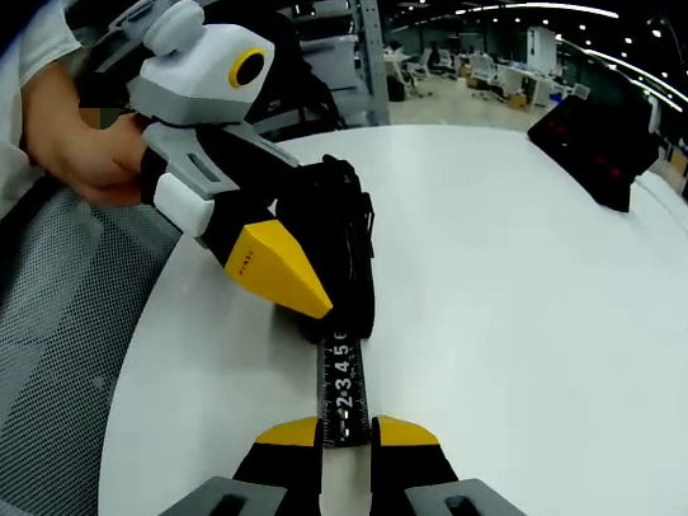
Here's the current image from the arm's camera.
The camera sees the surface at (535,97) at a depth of 260.9 centimetres.
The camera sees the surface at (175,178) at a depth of 9.7 centimetres.
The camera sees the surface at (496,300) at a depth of 16.0 centimetres.
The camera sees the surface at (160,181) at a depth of 9.6 centimetres.
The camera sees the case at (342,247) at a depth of 13.9 centimetres.
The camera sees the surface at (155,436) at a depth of 11.8 centimetres.
